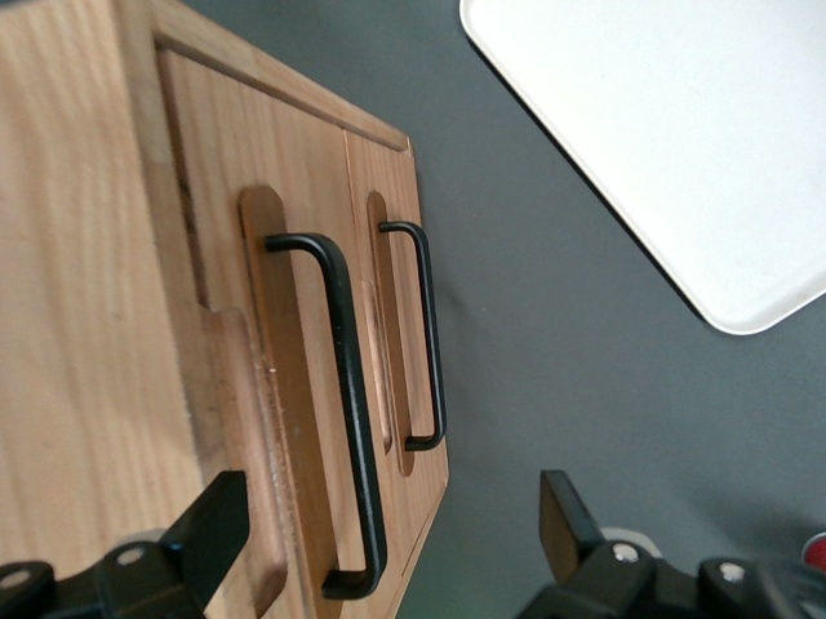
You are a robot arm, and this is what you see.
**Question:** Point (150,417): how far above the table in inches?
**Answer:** Its height is 13.3in.

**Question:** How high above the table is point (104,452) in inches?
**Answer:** Its height is 13.2in.

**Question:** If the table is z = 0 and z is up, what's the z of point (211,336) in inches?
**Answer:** Its height is 12.6in.

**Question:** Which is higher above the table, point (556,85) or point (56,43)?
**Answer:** Point (56,43) is higher.

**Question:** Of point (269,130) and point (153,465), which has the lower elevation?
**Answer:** It's point (269,130).

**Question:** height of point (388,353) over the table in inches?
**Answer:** It's 5.8in up.

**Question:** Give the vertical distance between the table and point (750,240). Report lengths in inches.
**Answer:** It's 0.0in up.

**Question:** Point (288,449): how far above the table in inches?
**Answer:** Its height is 11.5in.

